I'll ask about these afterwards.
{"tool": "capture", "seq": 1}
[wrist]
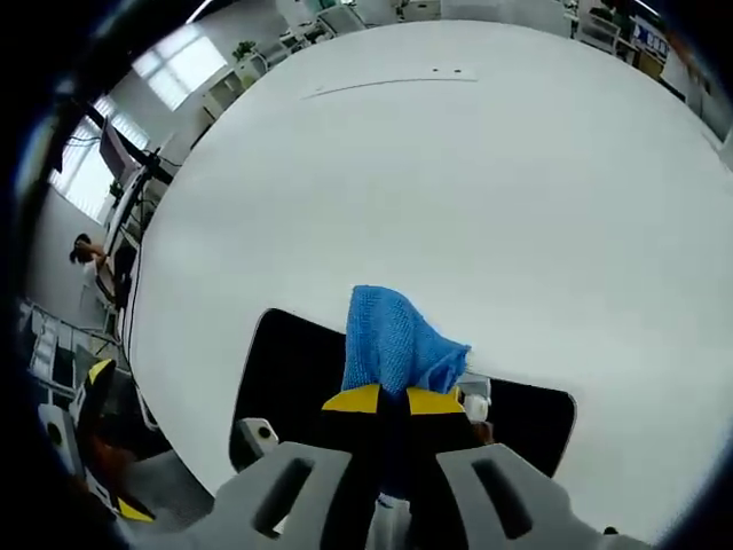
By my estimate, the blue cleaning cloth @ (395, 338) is 4.4 inches from the camera.
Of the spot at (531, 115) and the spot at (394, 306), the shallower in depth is the spot at (394, 306).
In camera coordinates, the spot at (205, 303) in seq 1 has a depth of 8.2 inches.
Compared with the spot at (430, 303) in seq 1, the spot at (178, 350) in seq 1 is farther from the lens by 2.2 inches.
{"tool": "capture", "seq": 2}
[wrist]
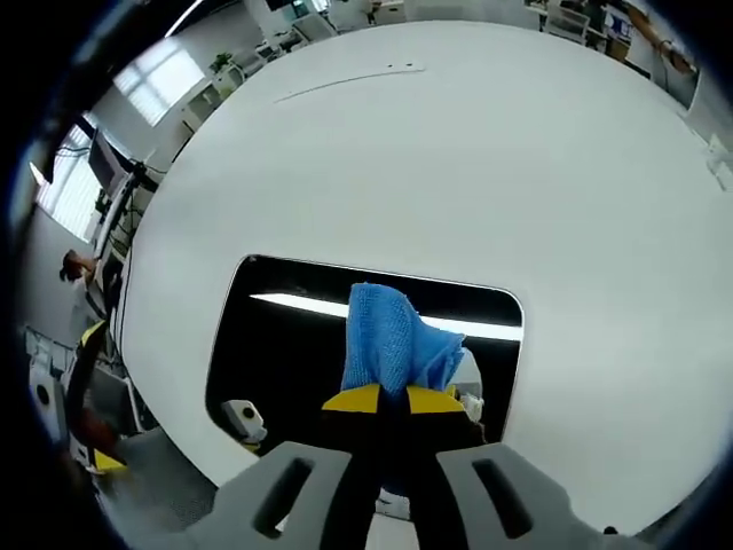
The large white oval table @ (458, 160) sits 7.2 inches from the camera.
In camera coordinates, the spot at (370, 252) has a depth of 6.7 inches.
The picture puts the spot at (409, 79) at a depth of 10.4 inches.
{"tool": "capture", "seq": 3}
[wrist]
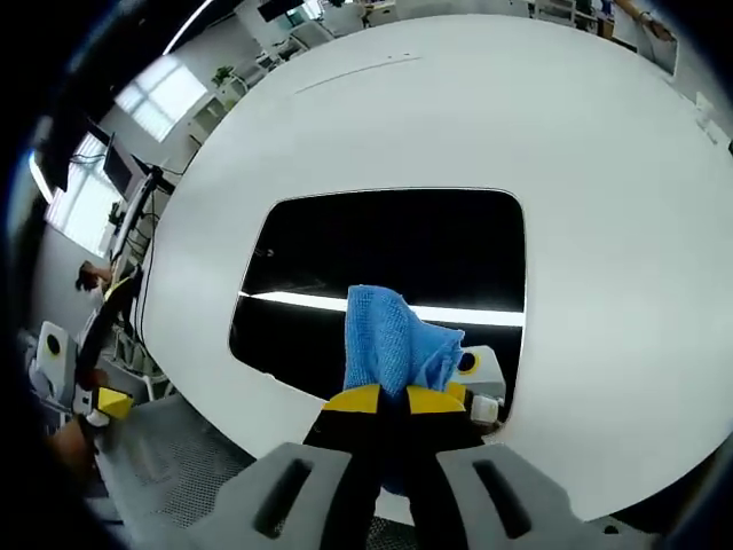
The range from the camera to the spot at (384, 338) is 4.3 inches.
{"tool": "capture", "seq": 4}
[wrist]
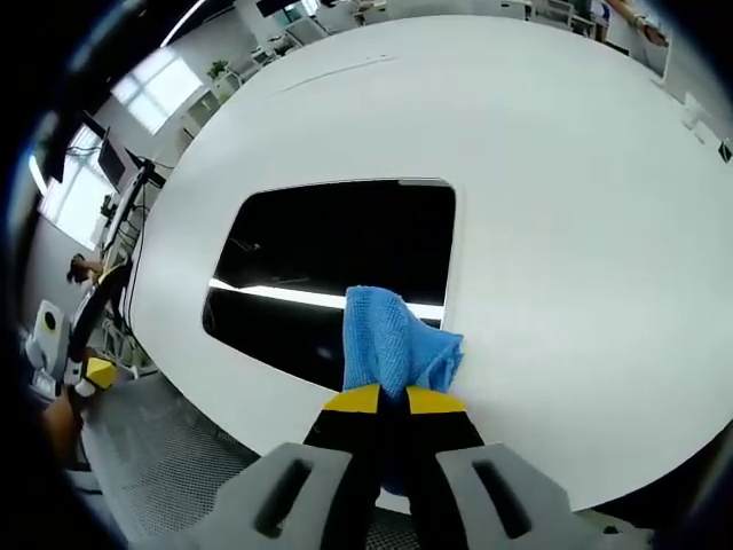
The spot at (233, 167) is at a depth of 11.5 inches.
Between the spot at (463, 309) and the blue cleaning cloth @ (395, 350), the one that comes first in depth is the blue cleaning cloth @ (395, 350).
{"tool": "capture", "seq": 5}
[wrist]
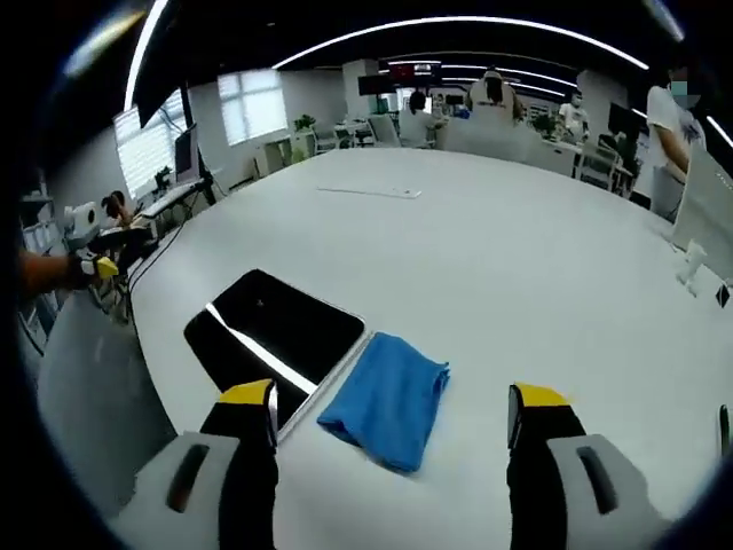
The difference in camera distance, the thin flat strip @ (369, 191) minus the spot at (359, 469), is 19.1 inches.
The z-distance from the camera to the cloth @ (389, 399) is 6.7 inches.
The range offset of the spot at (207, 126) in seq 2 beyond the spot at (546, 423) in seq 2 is 14.7 inches.
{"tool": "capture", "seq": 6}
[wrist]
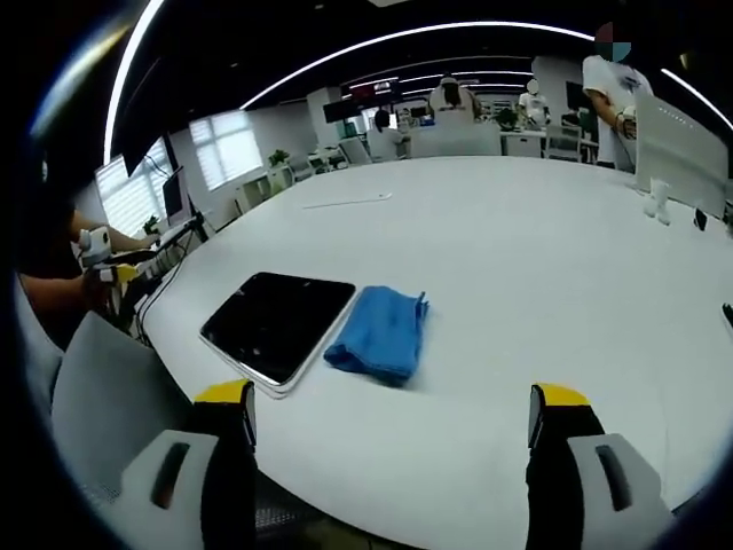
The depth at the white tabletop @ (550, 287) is 9.0 inches.
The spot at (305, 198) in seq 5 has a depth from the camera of 25.0 inches.
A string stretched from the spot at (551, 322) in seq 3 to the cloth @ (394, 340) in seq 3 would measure 3.7 inches.
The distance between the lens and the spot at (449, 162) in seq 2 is 7.3 inches.
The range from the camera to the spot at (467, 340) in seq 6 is 8.0 inches.
